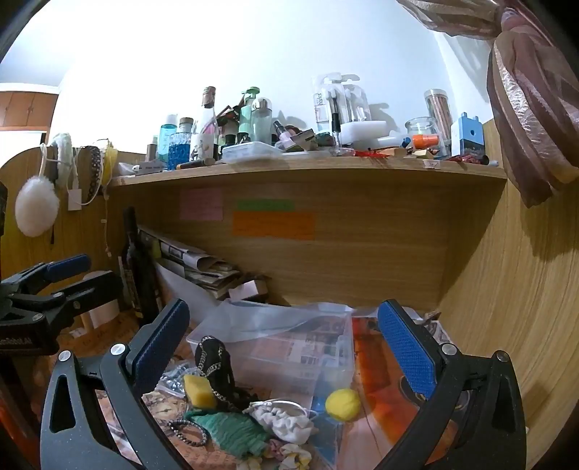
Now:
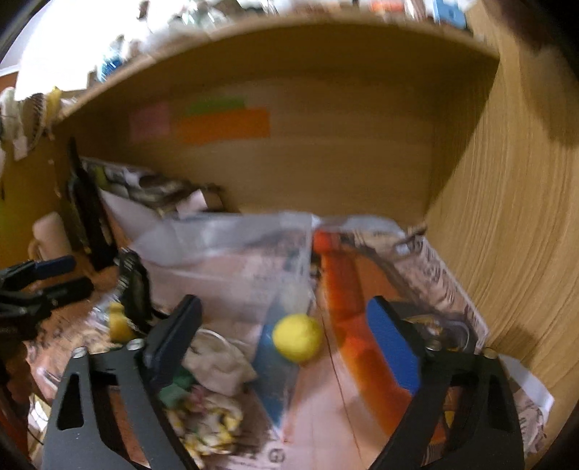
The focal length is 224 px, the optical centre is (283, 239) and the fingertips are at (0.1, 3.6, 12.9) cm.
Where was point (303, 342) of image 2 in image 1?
[349, 408]
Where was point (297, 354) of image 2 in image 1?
[343, 416]
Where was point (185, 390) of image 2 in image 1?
[264, 442]
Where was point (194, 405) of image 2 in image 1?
[271, 453]
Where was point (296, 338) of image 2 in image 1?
[343, 405]
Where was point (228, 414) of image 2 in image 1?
[301, 456]
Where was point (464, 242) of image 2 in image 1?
[467, 327]
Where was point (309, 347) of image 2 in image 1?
[353, 411]
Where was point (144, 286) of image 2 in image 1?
[229, 367]
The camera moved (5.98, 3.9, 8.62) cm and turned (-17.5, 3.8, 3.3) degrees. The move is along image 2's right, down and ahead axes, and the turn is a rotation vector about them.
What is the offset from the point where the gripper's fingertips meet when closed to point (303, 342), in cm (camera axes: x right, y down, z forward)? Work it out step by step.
Match in image 1: (349, 408)
Lens distortion: too large to triangulate
Depth ≈ 19.0 cm
Right of the camera ≈ 1.8 cm
Down from the camera ≈ 9.5 cm
From the fingertips = (right, down, depth) - fingertips = (1.8, 9.5, 19.0) - (0.1, 3.6, 12.9) = (1.7, 5.9, 6.1) cm
Would the fingertips close on that exact spot? no
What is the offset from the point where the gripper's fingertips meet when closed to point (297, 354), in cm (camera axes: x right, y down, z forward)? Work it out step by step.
Match in image 1: (343, 416)
Lens distortion: too large to triangulate
Depth ≈ 18.9 cm
Right of the camera ≈ 1.3 cm
Down from the camera ≈ 10.6 cm
From the fingertips = (right, down, depth) - fingertips = (1.3, 10.6, 18.9) - (0.1, 3.6, 12.9) = (1.2, 7.0, 6.0) cm
Would the fingertips close on that exact spot? no
